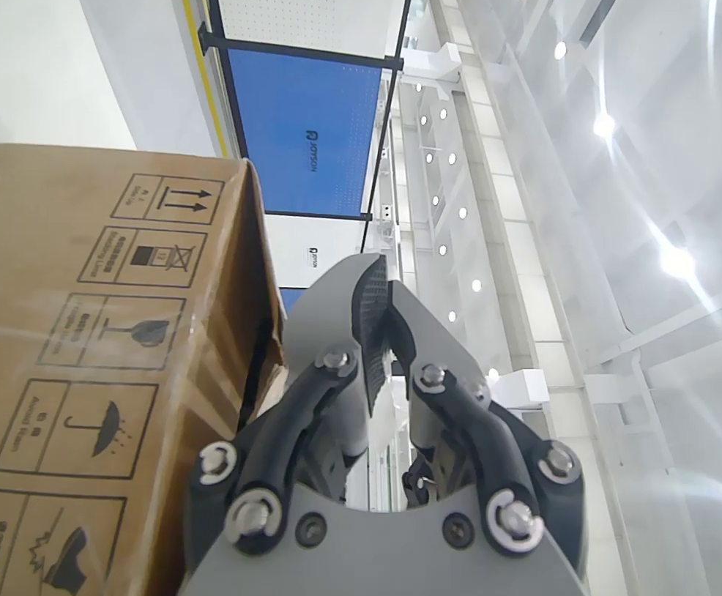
[request] depth from camera for the point at (171,467)
Give it in cm.
[reply] about 12.7 centimetres
[request] Please report the distance between the lens and the point at (37,194). Give it in cm.
[reply] about 17.9 centimetres
[request] Find the distance between the point at (334,570) and the camera. Give it in cm.
[reply] about 5.7 centimetres
[request] Tell me how far it is between the point at (21,11) and the point at (220,25). Give it in cm.
[reply] about 226.0 centimetres
[request] Determine whether the point at (210,462) is positioned at a distance of less than 18 centimetres from the camera.
[reply] yep
[request] How far away from the viewer does the point at (21,11) sit, in cm?
[reply] about 21.7 centimetres
[request] What's the depth to the point at (220,25), in cm?
[reply] about 192.6 centimetres
[request] Find the depth of the point at (198,476). Give it in cm.
[reply] about 7.3 centimetres
